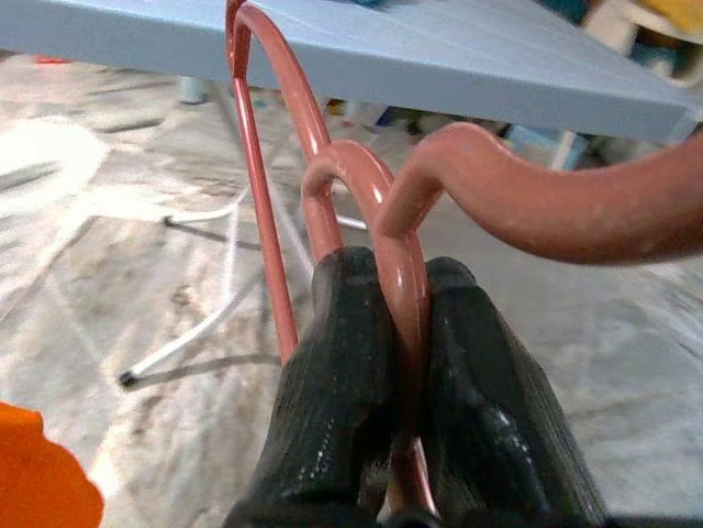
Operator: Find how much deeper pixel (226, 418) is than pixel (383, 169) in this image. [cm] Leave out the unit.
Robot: 78.1
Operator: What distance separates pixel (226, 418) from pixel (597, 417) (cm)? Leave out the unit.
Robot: 81.5
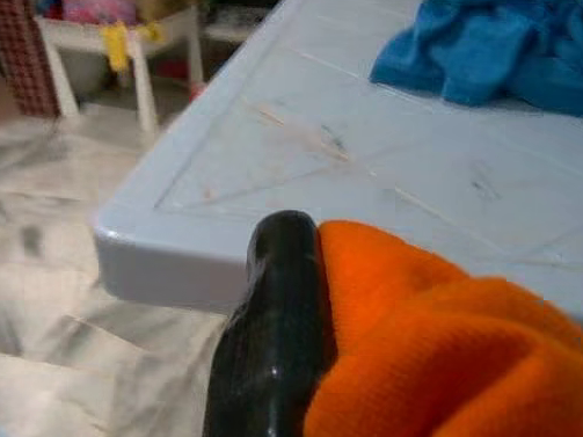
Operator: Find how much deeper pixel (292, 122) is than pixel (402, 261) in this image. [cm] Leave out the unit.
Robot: 25.0
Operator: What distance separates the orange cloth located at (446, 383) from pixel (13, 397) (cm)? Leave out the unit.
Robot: 109.2
